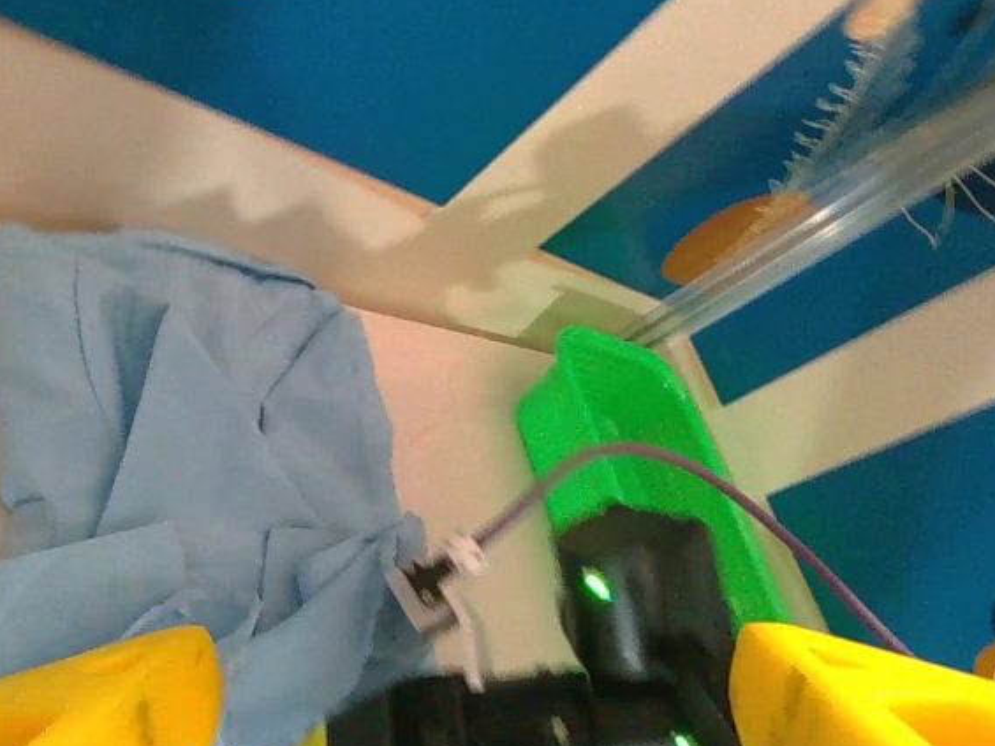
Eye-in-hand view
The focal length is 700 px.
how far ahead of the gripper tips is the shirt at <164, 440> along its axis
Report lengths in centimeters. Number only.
26.7

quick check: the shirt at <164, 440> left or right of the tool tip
left

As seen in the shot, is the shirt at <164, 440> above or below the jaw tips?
above

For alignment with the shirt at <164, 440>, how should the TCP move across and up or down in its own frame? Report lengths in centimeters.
left by 17.0; down by 11.3

